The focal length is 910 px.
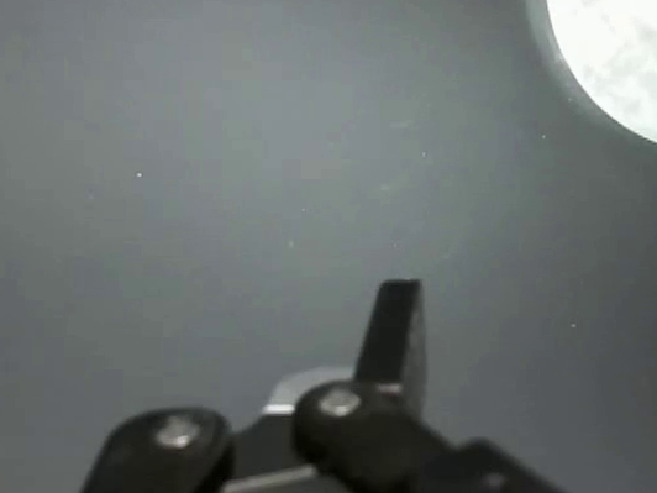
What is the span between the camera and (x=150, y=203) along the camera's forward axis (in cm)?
35.4

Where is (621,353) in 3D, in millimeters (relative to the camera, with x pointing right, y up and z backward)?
(128, -48, -384)

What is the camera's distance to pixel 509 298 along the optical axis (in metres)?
0.371

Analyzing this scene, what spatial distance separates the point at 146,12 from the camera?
320mm

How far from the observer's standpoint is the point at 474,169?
1.128 ft

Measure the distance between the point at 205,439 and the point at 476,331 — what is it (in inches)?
11.00

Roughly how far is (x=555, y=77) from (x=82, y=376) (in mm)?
222

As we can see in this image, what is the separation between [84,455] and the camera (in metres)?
0.410

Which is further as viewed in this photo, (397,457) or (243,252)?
(243,252)

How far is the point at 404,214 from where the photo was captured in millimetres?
354

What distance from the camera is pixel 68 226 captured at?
35.9 centimetres

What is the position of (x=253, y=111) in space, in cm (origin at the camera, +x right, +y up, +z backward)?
(-2.6, 4.9, -33.5)

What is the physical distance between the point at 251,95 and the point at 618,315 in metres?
0.177

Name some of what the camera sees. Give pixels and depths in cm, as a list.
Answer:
- table (142, 134): 34.0 cm

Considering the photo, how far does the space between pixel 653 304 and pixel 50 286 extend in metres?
0.241

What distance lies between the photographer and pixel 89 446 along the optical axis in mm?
408

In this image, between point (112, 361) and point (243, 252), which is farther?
point (112, 361)

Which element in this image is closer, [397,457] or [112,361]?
[397,457]
